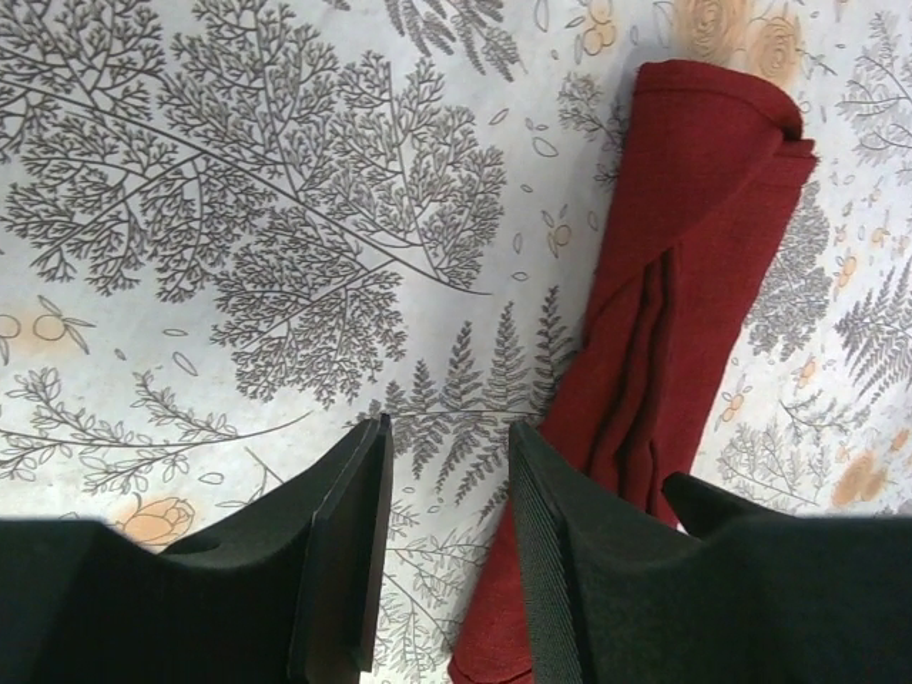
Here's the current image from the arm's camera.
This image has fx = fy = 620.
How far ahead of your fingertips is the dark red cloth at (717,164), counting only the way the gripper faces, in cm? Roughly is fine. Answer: 9
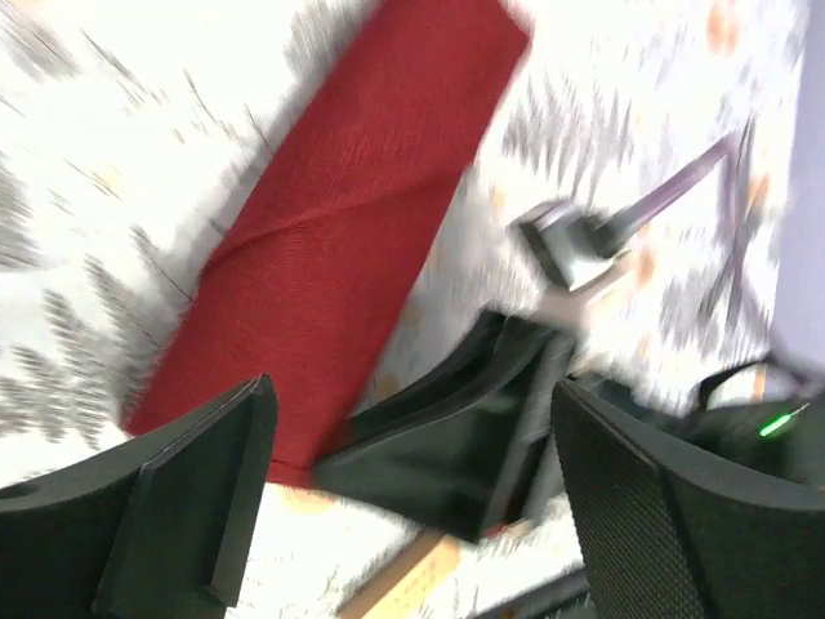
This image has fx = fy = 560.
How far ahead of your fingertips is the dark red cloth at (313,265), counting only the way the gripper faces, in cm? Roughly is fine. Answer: 8
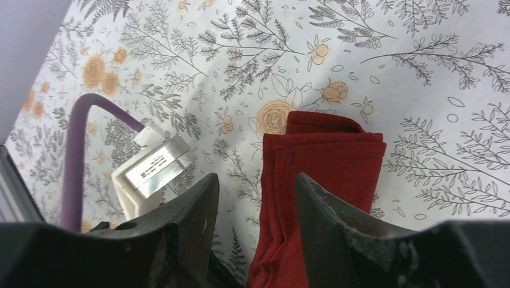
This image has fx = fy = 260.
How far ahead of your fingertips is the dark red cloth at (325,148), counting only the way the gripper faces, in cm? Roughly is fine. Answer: 3
